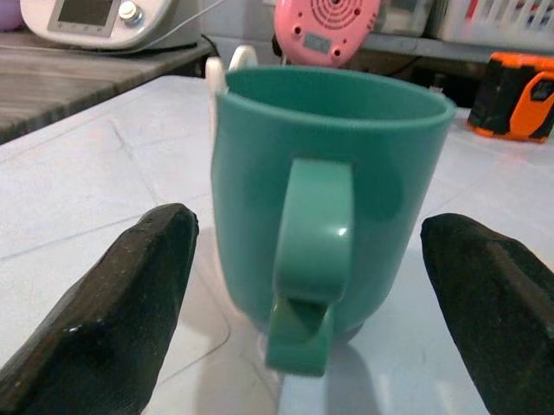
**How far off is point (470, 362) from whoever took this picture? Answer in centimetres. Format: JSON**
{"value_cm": 7.7}

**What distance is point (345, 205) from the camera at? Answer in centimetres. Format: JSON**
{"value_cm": 7.9}

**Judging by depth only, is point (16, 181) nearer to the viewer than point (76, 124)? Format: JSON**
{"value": true}

